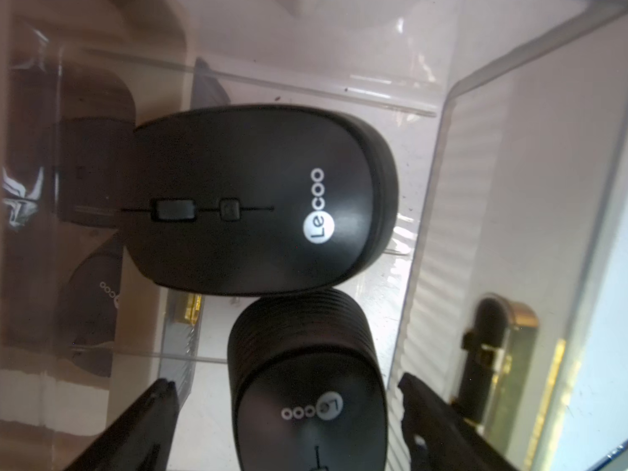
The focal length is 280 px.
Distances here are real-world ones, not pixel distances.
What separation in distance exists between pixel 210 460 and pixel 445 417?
0.23 m

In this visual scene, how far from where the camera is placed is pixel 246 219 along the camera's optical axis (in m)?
0.09

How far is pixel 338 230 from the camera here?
0.296 ft

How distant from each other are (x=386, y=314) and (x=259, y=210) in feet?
0.53

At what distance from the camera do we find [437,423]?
0.257ft

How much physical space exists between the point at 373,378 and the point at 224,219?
0.234ft

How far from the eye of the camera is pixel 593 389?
0.790ft

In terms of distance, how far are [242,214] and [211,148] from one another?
2.1cm

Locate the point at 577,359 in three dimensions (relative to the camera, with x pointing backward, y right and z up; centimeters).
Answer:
(-23.6, 19.8, -8.9)

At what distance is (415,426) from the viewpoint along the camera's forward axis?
89 mm

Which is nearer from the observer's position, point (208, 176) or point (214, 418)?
point (208, 176)

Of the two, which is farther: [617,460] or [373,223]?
[617,460]

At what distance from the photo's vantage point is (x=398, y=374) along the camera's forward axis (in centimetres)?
22.6

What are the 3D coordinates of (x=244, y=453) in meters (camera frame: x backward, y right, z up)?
(-0.097, -0.025, -0.072)

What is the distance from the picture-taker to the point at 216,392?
0.703 feet

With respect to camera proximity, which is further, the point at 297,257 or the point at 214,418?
the point at 214,418

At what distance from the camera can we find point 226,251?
89mm

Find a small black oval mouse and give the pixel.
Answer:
(308,407)
